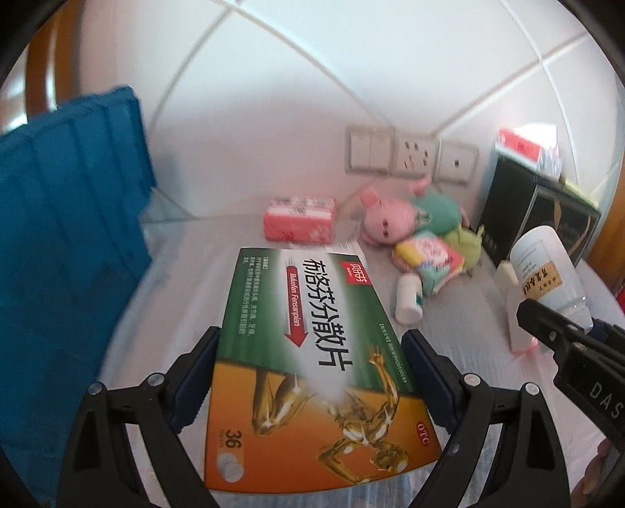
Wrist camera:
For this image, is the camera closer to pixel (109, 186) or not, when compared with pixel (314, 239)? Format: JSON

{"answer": true}

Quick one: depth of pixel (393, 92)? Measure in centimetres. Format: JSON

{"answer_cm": 29.8}

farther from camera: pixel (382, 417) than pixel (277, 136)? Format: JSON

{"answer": false}

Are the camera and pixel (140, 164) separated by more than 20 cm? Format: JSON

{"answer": true}

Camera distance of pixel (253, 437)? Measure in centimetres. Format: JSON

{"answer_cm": 6.1}

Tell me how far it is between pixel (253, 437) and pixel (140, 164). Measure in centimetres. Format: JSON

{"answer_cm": 35.8}

